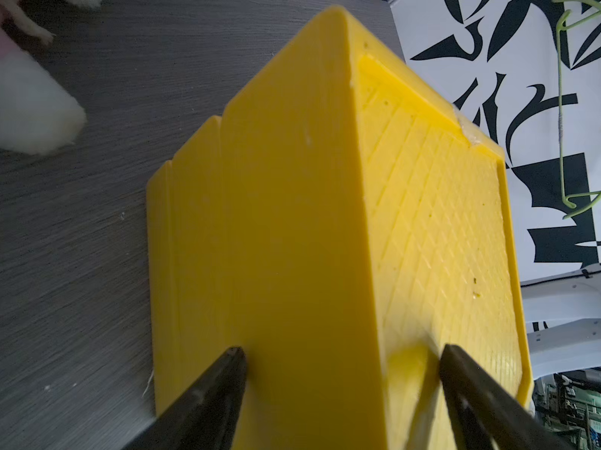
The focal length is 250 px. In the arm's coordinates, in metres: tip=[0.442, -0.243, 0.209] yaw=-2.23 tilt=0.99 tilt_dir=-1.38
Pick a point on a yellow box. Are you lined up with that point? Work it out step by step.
Yellow box: at (332, 254)
Spot straight below the gripper: (338, 361)
Gap right in the picture ≈ -0.024 m
Gap up in the picture ≈ 0.034 m
Picture right, in the arm's axes = (cos(yaw), sin(yaw)) = (cos(-2.23), sin(-2.23)) = (-0.612, -0.790)
Picture up, in the arm's axes = (-sin(yaw), cos(yaw)) = (0.790, -0.612)
Move = gap right · picture right + gap up · picture up = -0.024 · (-0.612, -0.790) + 0.034 · (0.790, -0.612) = (0.042, -0.002) m
New position = tip + move = (0.442, -0.243) + (0.042, -0.002) = (0.484, -0.245) m
Distance to move = √(0.042² + (-0.002)²) = 0.042 m
Lined up (within 0.02 m)? 0.042 ≥ 0.02, so no
